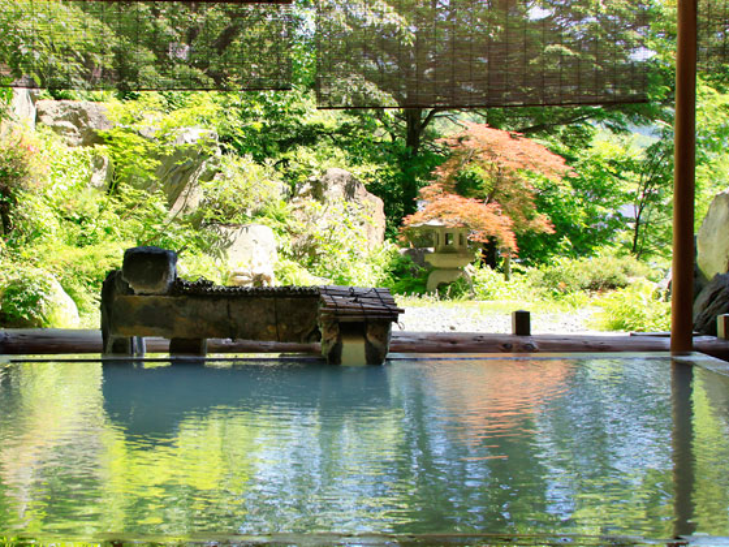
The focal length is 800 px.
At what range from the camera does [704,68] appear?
15.4ft

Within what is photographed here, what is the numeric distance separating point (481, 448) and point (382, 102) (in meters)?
2.78

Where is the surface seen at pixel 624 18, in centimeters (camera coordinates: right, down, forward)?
(142, -140, 448)

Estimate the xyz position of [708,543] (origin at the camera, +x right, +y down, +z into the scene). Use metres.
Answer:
(0.60, 0.47, 1.43)

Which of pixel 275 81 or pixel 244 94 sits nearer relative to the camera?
pixel 275 81

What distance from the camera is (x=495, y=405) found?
8.95 feet

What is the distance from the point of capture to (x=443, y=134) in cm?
1353

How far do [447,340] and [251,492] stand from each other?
9.88ft

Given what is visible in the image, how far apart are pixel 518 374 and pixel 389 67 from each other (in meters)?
2.01

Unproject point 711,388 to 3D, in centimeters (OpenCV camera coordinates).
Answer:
(131, 44, 310)

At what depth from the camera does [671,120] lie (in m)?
12.6

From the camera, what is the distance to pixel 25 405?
267cm

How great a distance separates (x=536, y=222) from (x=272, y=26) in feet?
24.2

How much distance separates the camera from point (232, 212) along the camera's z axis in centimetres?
1003

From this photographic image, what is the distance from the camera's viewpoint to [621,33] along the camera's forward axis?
4.44 meters

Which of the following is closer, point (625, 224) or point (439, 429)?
point (439, 429)

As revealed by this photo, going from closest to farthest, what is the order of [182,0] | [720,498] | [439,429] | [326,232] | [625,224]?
1. [720,498]
2. [439,429]
3. [182,0]
4. [326,232]
5. [625,224]

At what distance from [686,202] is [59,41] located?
3.42 meters

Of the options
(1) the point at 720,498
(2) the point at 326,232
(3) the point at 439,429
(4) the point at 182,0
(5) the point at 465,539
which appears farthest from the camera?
(2) the point at 326,232

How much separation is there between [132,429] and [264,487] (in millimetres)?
732

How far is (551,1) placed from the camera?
4613 millimetres

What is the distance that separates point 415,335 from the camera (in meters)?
4.63

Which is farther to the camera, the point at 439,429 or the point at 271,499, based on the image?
the point at 439,429
